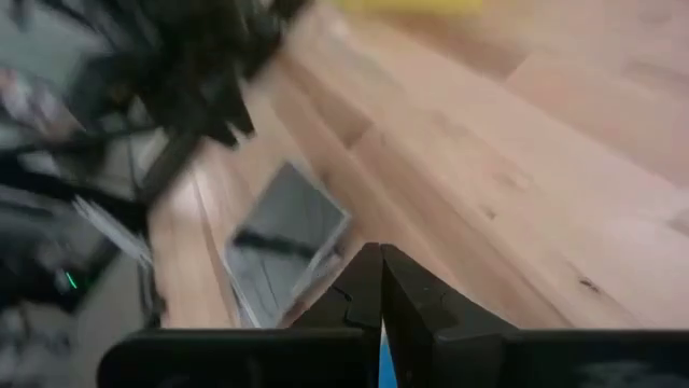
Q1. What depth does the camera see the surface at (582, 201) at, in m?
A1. 0.226 m

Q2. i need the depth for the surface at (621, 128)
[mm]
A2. 225 mm

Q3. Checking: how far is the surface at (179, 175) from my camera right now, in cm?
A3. 61.6 cm

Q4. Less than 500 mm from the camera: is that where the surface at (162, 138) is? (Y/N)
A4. N

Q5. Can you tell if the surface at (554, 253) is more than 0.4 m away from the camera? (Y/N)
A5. N

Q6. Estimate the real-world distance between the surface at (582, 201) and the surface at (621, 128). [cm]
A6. 5.3 cm

